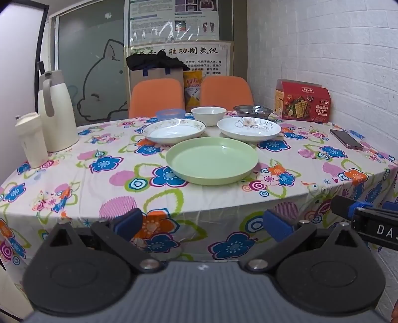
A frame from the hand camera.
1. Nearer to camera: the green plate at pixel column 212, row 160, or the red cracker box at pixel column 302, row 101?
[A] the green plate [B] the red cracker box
[A] the green plate
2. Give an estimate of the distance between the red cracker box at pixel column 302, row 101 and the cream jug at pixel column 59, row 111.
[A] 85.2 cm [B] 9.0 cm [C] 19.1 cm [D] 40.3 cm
[A] 85.2 cm
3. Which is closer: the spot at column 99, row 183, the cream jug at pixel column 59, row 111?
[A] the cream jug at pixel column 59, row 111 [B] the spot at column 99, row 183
[B] the spot at column 99, row 183
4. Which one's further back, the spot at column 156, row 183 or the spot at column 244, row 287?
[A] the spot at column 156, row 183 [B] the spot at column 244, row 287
[A] the spot at column 156, row 183
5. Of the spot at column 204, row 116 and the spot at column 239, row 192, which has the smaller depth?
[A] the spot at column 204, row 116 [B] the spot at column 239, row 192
[B] the spot at column 239, row 192
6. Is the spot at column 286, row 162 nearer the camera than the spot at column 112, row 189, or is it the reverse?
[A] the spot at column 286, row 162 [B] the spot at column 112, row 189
[B] the spot at column 112, row 189
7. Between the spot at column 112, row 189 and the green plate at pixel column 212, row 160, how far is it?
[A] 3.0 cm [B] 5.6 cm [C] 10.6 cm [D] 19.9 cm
[D] 19.9 cm
